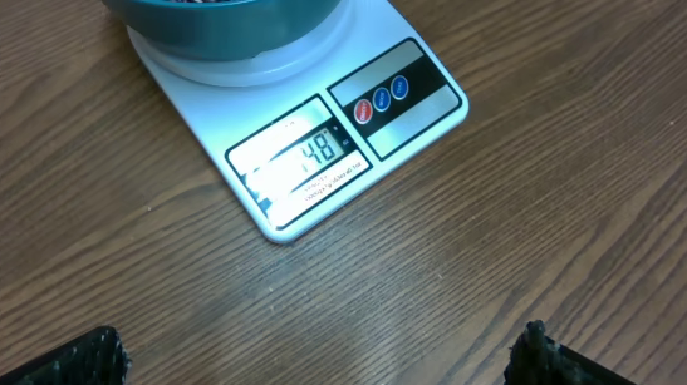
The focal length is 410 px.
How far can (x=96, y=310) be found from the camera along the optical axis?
0.217 m

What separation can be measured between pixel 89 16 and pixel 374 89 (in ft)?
0.675

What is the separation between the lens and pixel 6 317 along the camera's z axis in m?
0.211

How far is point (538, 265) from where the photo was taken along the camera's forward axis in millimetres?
247

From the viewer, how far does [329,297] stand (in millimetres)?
230

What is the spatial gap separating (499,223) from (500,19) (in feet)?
0.505

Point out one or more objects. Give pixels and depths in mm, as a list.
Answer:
- table (549, 231): 254 mm
- white scale (297, 143): 239 mm

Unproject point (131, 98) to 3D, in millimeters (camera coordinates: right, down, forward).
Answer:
(-138, -61, 260)

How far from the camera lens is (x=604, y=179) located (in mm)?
269

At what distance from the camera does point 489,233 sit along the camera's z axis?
0.822ft

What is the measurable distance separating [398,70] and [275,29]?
0.091m

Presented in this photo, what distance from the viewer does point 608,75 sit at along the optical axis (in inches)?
11.61

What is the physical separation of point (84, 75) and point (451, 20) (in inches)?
10.04

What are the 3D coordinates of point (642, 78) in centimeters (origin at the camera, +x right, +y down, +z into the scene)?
(20.9, -8.0, 29.6)

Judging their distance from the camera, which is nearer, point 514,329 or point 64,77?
point 514,329

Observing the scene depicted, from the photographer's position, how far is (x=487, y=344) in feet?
0.754

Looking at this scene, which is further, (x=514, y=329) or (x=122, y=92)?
(x=122, y=92)

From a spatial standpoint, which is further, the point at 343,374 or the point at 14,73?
the point at 14,73
